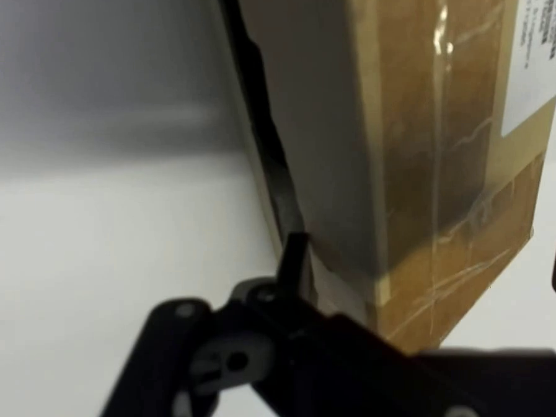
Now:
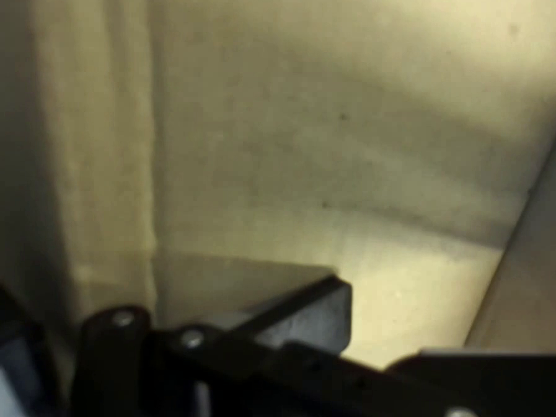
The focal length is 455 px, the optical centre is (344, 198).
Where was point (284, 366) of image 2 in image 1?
on the gripper
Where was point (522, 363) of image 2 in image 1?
on the gripper
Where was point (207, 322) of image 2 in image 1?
on the gripper
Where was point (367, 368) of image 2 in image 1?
on the gripper
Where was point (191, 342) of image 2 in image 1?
on the gripper
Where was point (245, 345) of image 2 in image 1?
on the gripper
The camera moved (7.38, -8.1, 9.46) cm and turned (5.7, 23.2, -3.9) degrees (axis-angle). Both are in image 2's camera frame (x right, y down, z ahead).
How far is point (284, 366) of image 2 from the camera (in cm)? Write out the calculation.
In image 1: it moves with the camera, so can't triangulate
Estimated depth ≈ 9.4 cm
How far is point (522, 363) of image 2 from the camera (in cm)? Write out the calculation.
In image 1: it moves with the camera, so can't triangulate
Estimated depth ≈ 9.5 cm
